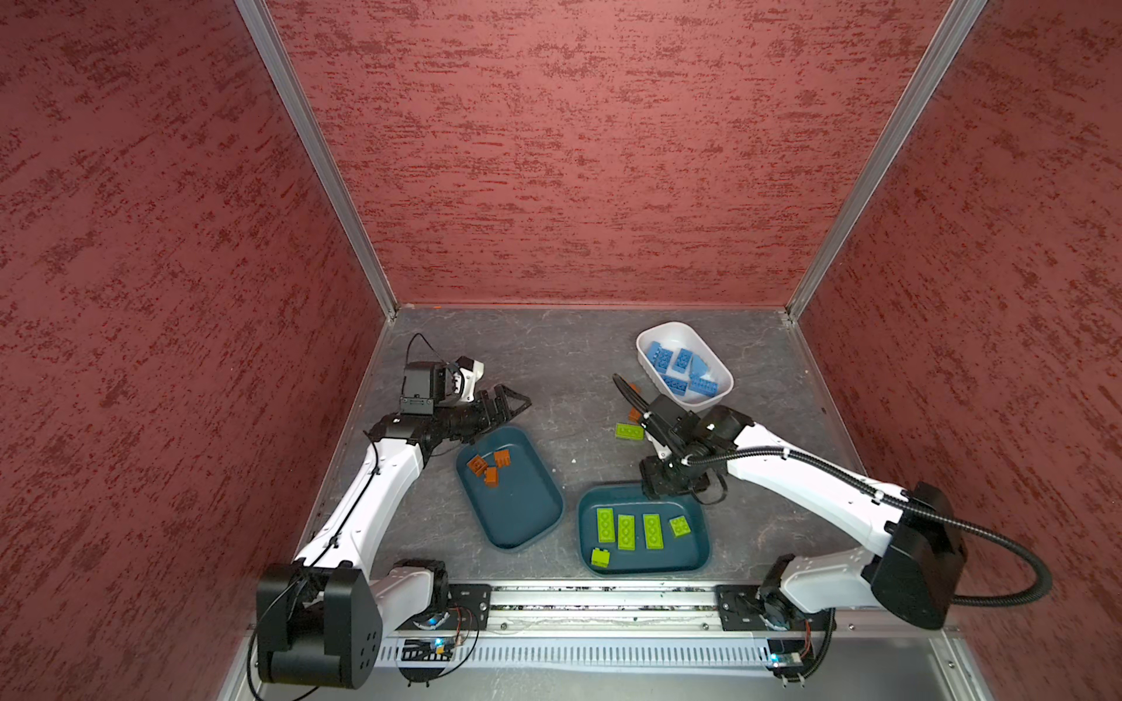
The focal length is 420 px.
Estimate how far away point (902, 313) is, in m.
0.880
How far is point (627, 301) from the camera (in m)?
1.282
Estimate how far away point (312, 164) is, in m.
0.917
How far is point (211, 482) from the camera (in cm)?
65.7
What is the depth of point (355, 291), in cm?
109.8
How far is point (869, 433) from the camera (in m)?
0.969
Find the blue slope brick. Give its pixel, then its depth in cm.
(698, 367), 110.9 cm
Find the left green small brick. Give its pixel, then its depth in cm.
(599, 557), 78.3 cm
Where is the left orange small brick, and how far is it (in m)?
(479, 466), 0.904 m
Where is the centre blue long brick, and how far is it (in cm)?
(681, 363), 109.9 cm
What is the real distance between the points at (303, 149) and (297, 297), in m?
0.317
